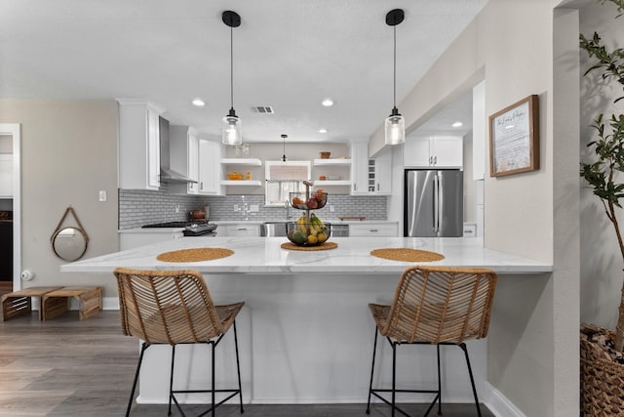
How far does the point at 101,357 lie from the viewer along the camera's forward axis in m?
2.34

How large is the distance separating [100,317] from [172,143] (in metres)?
2.54

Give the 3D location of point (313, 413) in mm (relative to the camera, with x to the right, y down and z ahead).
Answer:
(8, 1175, 1718)

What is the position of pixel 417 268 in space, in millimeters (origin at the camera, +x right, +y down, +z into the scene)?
(423, 238, 1195)

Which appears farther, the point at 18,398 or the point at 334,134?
the point at 334,134

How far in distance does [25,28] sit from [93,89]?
3.61ft

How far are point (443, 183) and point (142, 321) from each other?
4.30 metres

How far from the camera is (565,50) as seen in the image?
51.5 inches

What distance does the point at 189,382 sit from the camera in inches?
71.0

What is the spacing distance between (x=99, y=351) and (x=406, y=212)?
408 centimetres

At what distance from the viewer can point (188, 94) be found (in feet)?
10.6

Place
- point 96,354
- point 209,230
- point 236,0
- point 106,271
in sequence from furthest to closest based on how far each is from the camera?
point 209,230, point 96,354, point 236,0, point 106,271

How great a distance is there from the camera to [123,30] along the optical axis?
2.06 m

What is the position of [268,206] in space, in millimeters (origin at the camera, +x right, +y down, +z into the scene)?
(-813, -37, 5609)

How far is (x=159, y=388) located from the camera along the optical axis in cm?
181

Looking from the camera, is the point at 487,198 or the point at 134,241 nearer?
the point at 487,198

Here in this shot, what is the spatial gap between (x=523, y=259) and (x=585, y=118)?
763 mm

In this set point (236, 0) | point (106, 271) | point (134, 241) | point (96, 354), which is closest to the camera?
point (106, 271)

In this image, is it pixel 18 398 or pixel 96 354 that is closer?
pixel 18 398

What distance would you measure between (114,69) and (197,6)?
4.41 ft

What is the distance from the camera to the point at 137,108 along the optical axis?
348 centimetres

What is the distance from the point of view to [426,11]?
1863 mm

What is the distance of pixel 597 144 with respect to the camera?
1.36 m
